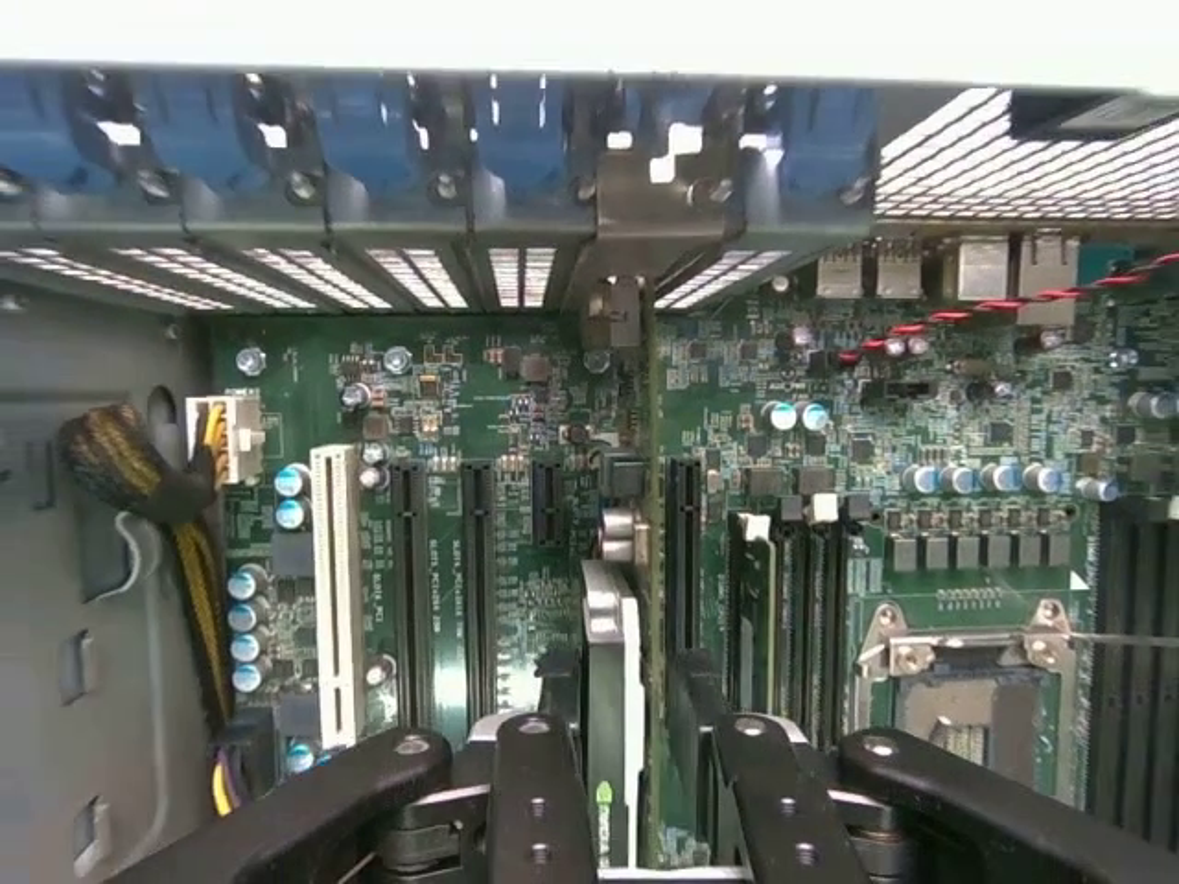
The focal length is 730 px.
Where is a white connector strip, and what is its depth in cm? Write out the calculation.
Position in the image: (334, 461)
Opposite edges: (316, 596), (362, 595)
Apparent span = sqrt((362 - 316)^2 + (596 - 595)^2) = 46 px
True span ≈ 1.3 cm
Distance = focal length * true span / apparent span = 730 * 1.3 / 46 = 20.6 cm
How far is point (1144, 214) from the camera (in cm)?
18.5
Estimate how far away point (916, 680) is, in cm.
23.2
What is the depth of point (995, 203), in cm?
17.2
